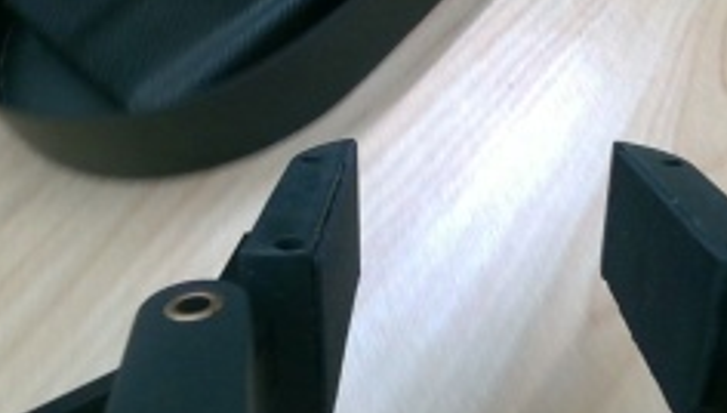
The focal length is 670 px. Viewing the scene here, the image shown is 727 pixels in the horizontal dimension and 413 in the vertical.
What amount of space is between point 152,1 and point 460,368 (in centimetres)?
14.7

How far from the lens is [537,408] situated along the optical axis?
14.4 cm

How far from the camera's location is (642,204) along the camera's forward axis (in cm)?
8.8

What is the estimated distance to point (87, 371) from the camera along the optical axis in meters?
0.174

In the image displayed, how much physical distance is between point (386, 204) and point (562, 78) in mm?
63

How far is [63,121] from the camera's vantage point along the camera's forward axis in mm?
179

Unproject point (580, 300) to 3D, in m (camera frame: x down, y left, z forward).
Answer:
(0.022, -0.051, 0.154)

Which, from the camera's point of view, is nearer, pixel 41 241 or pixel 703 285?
pixel 703 285

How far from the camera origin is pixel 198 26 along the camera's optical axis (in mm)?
202

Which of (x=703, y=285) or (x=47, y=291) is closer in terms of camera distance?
(x=703, y=285)

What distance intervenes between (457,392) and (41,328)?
0.110 meters

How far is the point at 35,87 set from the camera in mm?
235

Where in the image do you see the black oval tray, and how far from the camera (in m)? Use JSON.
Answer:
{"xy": [229, 97], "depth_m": 0.177}

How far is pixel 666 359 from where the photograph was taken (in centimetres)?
8.2

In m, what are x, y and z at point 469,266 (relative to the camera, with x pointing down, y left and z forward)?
(0.015, -0.026, 0.165)

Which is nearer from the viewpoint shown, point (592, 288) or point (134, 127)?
point (592, 288)

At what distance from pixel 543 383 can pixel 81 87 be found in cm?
17.7

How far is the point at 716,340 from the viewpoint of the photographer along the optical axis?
2.82 inches
